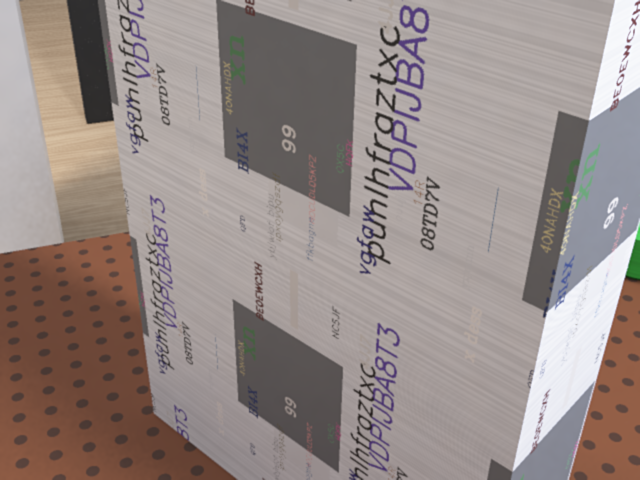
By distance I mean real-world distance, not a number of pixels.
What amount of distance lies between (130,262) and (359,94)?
32.5 centimetres

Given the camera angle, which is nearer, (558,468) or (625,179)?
(625,179)

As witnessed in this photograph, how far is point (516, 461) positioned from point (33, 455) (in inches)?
9.58

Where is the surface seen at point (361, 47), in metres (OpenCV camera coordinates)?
(0.011, -0.051, 0.218)

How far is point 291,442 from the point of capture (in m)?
0.329

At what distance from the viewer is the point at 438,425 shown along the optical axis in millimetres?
261

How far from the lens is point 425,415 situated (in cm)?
26.4

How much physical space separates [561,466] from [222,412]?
0.145 m

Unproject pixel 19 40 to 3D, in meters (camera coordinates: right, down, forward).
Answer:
(-0.428, -0.284, 1.165)

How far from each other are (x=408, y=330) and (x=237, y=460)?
15.0 centimetres

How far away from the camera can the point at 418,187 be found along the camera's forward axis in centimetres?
22.5

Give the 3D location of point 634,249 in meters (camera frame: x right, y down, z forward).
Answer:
(0.191, 0.006, 0.497)

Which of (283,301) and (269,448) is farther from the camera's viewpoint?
(269,448)

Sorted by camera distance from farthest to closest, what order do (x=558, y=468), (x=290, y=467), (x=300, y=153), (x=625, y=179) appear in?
(x=290, y=467), (x=558, y=468), (x=300, y=153), (x=625, y=179)

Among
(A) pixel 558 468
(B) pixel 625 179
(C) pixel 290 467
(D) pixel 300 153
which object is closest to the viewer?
(B) pixel 625 179

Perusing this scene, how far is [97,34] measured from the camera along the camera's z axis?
2.184 m

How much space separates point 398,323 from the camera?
25.4cm

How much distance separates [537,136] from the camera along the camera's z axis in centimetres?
19.3

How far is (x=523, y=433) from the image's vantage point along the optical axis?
239 millimetres

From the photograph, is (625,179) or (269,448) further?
(269,448)

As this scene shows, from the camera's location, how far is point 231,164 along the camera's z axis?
27.9 centimetres

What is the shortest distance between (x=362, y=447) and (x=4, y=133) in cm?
108.0

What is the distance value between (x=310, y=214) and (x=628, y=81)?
10.7cm
